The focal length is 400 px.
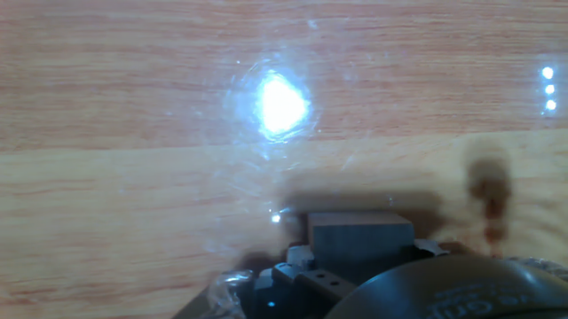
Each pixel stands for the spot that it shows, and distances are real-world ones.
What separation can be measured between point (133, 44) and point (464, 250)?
23.3cm

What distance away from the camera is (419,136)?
242 millimetres

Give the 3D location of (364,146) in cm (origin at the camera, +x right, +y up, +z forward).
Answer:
(4.5, 0.9, 24.2)

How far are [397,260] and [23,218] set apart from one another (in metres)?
0.213

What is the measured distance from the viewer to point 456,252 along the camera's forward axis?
0.804 feet

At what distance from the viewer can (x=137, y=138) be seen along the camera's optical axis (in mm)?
239

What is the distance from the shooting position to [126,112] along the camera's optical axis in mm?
238

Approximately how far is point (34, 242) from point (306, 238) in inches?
6.35

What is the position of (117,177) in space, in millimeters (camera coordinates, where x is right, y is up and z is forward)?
(-102, -9, 239)

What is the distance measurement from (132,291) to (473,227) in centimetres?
20.8

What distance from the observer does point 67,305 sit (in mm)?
239

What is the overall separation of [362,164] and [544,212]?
11.5cm

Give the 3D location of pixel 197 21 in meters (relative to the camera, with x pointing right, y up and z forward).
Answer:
(-0.054, 0.083, 0.238)

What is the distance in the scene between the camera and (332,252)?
174 mm

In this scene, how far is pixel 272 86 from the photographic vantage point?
240 millimetres

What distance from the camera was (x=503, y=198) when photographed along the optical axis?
24.5cm

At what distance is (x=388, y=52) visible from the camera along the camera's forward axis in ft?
0.789

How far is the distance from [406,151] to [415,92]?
3.6 centimetres
